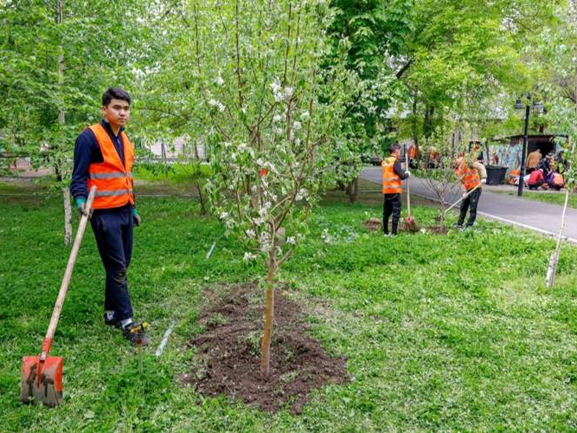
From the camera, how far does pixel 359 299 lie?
552 centimetres

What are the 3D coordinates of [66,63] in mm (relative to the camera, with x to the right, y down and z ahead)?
(-3704, -2546, 7793)

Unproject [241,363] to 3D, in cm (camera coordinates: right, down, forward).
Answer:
(-40, 125, 396)

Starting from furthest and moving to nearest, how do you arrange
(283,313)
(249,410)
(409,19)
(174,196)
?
(174,196) > (409,19) > (283,313) > (249,410)

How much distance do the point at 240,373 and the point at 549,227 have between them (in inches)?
365

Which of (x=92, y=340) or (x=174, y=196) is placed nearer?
(x=92, y=340)

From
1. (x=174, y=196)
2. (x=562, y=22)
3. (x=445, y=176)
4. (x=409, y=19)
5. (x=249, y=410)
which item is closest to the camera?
(x=249, y=410)

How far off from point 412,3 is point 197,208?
759 centimetres

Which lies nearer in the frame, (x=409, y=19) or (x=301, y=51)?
(x=301, y=51)

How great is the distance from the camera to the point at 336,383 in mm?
3654

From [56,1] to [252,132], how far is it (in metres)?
6.09

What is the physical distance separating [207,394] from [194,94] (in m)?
3.18

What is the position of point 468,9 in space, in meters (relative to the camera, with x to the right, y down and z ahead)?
(5.17, -5.92, 13.15)

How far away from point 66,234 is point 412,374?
21.2 feet

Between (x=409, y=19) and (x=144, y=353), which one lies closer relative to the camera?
(x=144, y=353)

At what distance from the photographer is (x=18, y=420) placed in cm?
313

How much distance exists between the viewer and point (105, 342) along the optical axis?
170 inches

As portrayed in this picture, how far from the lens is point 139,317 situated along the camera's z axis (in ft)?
16.3

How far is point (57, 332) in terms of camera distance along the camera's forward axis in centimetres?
440

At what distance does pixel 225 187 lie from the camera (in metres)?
3.70

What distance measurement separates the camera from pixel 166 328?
4.70 metres

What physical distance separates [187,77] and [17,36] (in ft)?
8.18

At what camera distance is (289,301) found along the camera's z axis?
5427 mm
